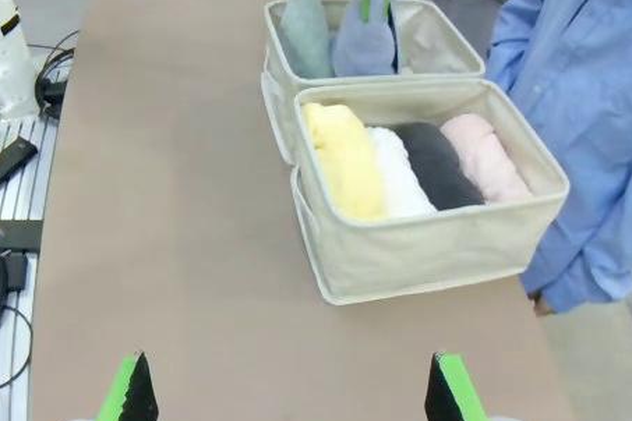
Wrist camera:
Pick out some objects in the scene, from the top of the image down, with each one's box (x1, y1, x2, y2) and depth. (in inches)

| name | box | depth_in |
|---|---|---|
| beige fabric storage bin | [292, 79, 569, 305] | 20.1 |
| yellow rolled towel | [303, 103, 386, 222] | 22.4 |
| pink rolled towel | [441, 114, 533, 204] | 23.8 |
| dark gray rolled towel | [395, 123, 484, 210] | 23.9 |
| white rolled towel | [368, 127, 437, 219] | 22.0 |

